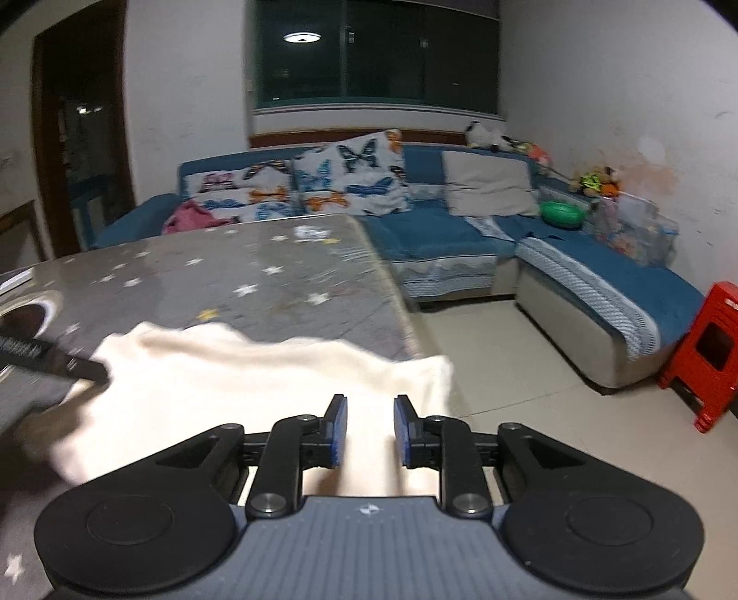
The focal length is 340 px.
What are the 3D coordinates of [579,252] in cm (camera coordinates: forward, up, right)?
(132.1, 30.1, 94.7)

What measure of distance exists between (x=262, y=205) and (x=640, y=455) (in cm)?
196.7

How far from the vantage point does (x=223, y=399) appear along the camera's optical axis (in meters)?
0.199

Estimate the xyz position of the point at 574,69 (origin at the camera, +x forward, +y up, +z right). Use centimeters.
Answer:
(151.7, 165.2, 136.2)

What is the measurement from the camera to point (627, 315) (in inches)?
36.69

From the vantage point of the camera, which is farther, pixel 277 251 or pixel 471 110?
pixel 471 110

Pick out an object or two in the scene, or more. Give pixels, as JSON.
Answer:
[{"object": "red stool", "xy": [711, 356]}]

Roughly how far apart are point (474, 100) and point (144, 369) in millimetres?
3130

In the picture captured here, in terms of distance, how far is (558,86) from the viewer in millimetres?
1716

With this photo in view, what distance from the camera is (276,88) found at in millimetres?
2142

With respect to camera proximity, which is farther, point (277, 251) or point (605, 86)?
point (605, 86)

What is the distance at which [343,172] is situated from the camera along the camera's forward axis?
1717mm

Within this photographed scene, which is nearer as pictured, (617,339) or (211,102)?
(617,339)

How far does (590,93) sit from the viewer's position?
57.93 inches

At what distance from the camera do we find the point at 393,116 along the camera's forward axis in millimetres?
2243

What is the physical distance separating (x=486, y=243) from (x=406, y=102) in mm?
1688

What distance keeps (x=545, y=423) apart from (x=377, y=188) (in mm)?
1412

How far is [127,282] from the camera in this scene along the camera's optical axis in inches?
15.64
